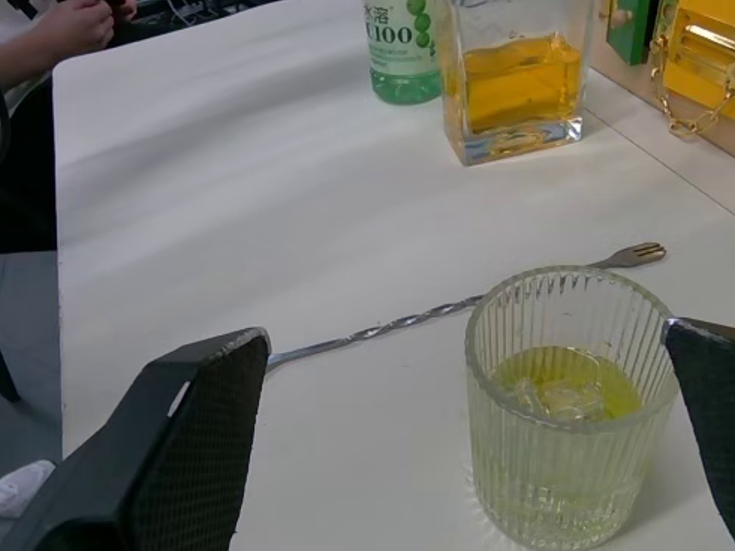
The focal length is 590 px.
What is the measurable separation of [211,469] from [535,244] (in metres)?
0.307

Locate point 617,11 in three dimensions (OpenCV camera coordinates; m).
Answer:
(0.183, -0.193, 0.422)

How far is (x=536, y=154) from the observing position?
1.400 ft

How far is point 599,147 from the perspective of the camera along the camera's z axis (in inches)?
16.58

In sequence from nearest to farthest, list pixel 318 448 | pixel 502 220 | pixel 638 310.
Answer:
pixel 638 310, pixel 318 448, pixel 502 220

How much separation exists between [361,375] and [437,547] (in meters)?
0.095

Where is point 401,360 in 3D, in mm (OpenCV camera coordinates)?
(18, 44, 302)

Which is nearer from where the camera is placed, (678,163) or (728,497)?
(728,497)

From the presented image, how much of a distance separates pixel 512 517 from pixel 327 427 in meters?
0.099

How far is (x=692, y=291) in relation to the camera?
30.7 cm

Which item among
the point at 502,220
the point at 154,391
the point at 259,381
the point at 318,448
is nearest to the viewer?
the point at 154,391

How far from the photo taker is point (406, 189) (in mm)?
414

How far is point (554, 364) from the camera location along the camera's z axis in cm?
22.5

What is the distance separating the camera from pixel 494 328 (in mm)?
207

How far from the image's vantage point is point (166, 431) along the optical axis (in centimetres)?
6.5

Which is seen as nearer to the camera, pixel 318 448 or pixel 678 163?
pixel 318 448

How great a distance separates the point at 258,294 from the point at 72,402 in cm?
11.3

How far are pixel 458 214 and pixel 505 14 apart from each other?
12.6 cm

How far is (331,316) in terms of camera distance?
333 mm

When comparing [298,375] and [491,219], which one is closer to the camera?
[298,375]

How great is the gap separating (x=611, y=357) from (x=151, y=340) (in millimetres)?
248

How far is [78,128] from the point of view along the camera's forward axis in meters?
0.541

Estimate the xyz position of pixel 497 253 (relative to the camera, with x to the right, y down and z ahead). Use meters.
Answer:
(0.079, -0.013, 0.352)
